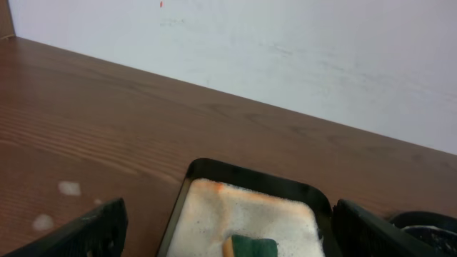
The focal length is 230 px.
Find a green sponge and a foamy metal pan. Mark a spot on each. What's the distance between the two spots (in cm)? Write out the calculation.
Green sponge: pixel (240, 246), depth ≈ 22.7 cm
Foamy metal pan: pixel (238, 188), depth ≈ 32.2 cm
Difference in the image plane ≈ 3.3 cm
Depth difference = 32.2 - 22.7 = 9.5 cm
Total distance = sqrt(difference in the image plane^2 + depth difference^2) = sqrt(3.3^2 + 9.5^2) = 10.1 cm
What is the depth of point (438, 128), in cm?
62.3
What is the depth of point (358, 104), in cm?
59.7
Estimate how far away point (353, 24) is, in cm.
50.2
